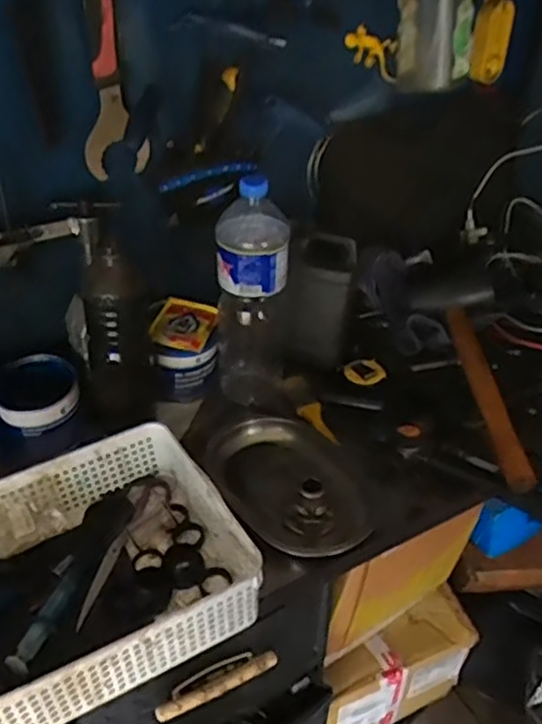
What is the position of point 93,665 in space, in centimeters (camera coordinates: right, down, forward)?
(-14.4, 24.6, 53.2)

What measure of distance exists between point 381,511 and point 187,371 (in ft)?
0.983

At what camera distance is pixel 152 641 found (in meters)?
0.554

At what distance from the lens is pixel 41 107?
27.20 inches

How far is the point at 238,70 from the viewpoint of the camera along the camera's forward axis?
0.738 metres

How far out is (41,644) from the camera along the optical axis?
599 mm

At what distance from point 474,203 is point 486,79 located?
0.180 metres

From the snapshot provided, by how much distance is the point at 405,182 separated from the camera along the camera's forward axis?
989mm

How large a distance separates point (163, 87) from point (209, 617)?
558 millimetres

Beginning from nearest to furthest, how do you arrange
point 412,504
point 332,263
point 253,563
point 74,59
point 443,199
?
point 253,563, point 74,59, point 412,504, point 332,263, point 443,199

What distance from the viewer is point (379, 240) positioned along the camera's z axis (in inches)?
41.00

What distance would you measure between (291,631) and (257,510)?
192 mm

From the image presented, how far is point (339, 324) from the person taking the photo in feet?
3.107

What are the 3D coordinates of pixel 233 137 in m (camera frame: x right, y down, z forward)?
(-0.045, -0.266, 0.802)

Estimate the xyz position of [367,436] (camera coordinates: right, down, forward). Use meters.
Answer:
(0.121, 0.095, 0.861)

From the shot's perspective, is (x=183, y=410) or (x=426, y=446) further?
(x=183, y=410)

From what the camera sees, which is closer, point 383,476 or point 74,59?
point 74,59

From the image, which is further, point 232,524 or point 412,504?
point 412,504

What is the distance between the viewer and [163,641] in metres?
0.566

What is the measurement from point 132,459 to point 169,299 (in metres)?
0.262

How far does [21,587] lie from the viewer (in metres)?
0.651

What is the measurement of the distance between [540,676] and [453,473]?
636mm

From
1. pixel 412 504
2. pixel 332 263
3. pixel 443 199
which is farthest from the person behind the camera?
pixel 443 199
